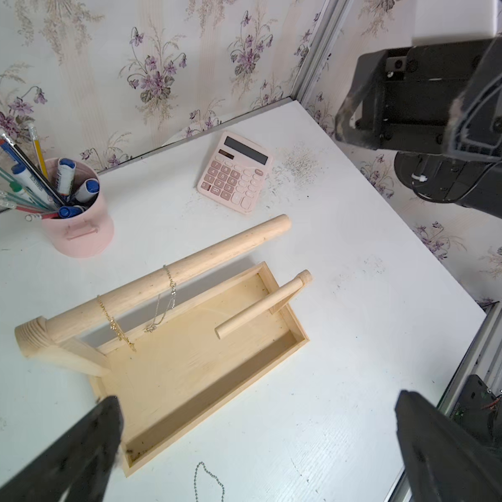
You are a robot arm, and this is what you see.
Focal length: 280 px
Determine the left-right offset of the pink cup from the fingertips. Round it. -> left by 26 centimeters
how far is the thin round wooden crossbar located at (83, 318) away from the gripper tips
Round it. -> 17 centimeters
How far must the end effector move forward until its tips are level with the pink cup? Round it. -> 30 centimeters
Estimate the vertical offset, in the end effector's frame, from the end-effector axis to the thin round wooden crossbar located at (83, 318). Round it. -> down by 5 centimeters
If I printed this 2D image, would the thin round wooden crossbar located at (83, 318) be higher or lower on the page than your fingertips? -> higher
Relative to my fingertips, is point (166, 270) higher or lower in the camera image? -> higher
